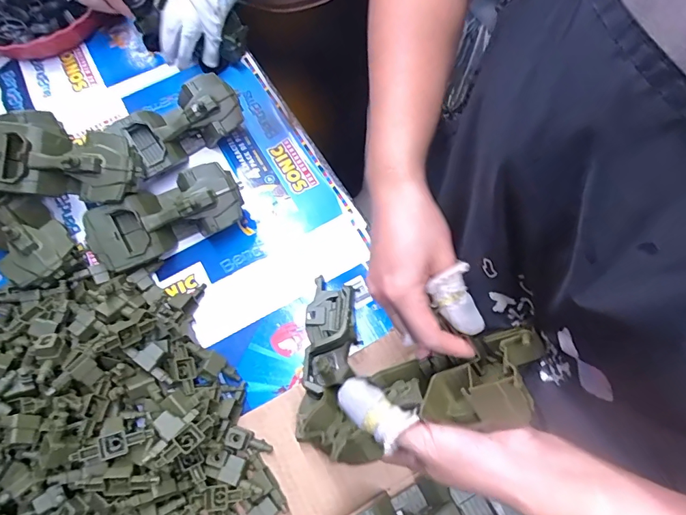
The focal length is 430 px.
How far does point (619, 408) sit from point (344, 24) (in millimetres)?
781

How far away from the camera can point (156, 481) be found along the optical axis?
0.39 metres

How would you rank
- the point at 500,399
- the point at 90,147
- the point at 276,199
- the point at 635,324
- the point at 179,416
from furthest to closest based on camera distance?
1. the point at 276,199
2. the point at 90,147
3. the point at 179,416
4. the point at 500,399
5. the point at 635,324

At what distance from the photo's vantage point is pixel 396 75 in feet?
0.99

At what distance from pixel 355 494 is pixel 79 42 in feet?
2.54

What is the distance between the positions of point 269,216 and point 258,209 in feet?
0.07

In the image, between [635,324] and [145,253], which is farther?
[145,253]

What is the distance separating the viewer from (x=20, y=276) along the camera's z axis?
0.47m

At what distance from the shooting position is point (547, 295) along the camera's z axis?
0.23m

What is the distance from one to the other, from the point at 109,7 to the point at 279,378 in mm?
571

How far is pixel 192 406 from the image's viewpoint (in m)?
0.42

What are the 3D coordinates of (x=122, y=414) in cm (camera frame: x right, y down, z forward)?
(-22.2, 15.7, 43.5)

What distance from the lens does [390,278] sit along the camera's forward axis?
278 millimetres

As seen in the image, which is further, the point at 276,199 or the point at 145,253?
the point at 276,199

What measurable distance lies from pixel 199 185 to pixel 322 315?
208mm

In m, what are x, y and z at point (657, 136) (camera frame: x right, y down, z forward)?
(0.109, -0.042, 0.150)

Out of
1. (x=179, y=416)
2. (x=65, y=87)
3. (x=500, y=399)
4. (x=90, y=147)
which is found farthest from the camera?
(x=65, y=87)

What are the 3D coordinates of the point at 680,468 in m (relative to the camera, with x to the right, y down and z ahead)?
(0.157, 0.098, 0.201)

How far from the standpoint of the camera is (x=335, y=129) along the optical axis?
1097mm

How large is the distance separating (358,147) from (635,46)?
3.451 feet

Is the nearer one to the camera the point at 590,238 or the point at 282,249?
the point at 590,238

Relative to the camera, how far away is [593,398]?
23.5cm

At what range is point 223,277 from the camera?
528mm
